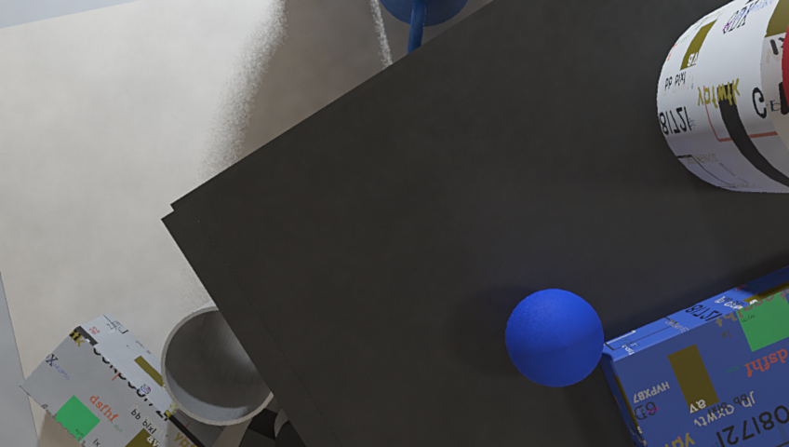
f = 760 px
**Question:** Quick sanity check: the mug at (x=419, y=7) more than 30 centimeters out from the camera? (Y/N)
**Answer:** Y

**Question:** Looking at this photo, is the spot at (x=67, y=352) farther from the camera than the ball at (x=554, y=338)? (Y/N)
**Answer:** Y

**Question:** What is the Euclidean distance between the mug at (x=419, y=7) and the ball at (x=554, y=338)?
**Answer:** approximately 31.4 centimeters

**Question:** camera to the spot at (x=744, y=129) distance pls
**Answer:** approximately 27.1 centimeters

